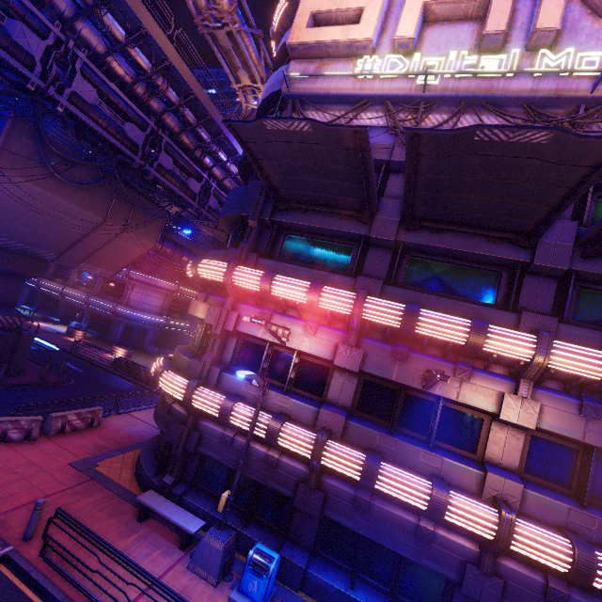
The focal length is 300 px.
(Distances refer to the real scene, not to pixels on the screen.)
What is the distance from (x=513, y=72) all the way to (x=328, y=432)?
12.2 metres

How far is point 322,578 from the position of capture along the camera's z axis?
9242 millimetres

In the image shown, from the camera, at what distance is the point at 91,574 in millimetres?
7949

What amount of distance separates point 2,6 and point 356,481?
814 inches

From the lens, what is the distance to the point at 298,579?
9312mm

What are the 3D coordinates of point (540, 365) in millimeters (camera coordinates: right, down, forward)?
(6381, 1718, 8023)

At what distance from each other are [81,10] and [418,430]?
20584mm

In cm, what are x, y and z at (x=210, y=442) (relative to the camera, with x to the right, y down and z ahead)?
(-337, 526, 1119)

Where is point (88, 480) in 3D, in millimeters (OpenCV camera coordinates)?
(-8082, 6827, 11469)

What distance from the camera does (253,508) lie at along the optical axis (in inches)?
420

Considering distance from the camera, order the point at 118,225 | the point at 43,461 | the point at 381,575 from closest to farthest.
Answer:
the point at 381,575, the point at 43,461, the point at 118,225

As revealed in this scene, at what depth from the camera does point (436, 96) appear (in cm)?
1023

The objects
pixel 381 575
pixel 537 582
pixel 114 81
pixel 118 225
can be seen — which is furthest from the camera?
pixel 118 225

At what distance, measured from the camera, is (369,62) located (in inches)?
434

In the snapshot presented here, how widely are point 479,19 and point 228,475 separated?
17962mm

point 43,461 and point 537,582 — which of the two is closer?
point 537,582

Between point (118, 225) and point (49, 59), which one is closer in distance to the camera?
point (49, 59)

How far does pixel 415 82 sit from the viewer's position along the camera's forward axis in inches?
407

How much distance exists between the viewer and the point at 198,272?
12.3m

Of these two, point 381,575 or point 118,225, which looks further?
point 118,225

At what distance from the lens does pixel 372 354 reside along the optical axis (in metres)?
10.1

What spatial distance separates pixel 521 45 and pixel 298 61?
25.1ft

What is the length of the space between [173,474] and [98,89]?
17.4m
